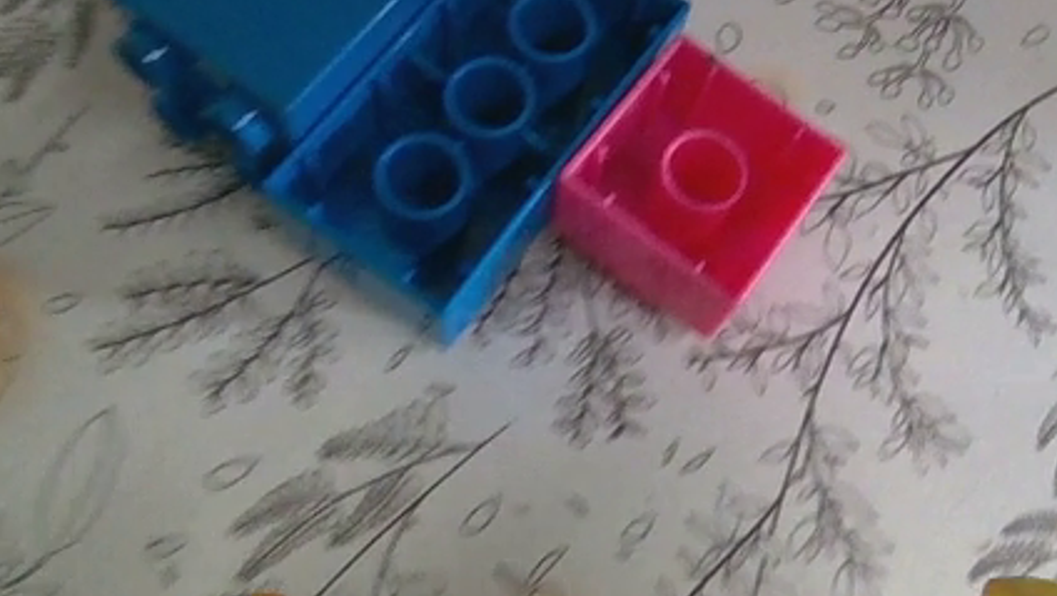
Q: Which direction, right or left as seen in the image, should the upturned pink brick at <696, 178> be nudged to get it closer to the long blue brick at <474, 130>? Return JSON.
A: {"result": "left"}
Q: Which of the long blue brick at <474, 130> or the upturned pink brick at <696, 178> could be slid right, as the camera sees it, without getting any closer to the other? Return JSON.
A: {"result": "the upturned pink brick"}
